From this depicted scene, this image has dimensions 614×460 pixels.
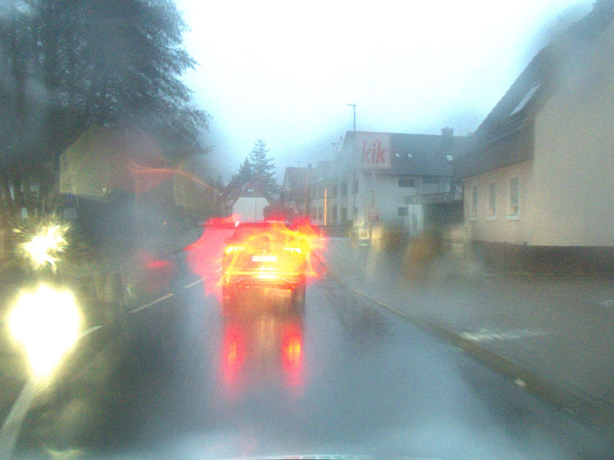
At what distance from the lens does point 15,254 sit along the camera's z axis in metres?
24.1

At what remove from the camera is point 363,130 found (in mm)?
36374

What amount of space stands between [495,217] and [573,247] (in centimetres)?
422

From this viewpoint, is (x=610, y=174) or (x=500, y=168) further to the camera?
(x=500, y=168)

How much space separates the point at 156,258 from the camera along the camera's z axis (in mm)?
27559

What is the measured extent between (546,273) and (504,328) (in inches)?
443

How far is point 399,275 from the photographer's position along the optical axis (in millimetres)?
18160

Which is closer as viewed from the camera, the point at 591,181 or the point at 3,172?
the point at 591,181

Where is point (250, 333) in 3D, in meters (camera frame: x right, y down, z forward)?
(-1.12, 1.97, 12.35)

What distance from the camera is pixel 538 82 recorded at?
20609mm

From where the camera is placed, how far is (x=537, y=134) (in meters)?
18.8

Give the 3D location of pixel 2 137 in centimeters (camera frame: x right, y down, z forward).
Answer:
(-1109, -322, 2239)

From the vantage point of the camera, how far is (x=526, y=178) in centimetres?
1981

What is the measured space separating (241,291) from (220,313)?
0.61 m

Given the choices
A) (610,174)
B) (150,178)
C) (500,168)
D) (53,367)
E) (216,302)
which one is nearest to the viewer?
(53,367)

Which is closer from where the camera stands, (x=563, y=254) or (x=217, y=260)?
(x=217, y=260)

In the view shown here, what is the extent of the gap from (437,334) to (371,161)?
91.1 feet

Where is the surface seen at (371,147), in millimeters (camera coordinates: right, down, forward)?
(3772, -4655, 36449)

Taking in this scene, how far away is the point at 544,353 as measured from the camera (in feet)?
22.9

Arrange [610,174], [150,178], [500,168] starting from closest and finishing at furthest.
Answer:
1. [610,174]
2. [500,168]
3. [150,178]

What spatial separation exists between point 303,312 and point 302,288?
1.52 feet

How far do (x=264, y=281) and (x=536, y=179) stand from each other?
10517 millimetres

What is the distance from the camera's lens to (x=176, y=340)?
824cm
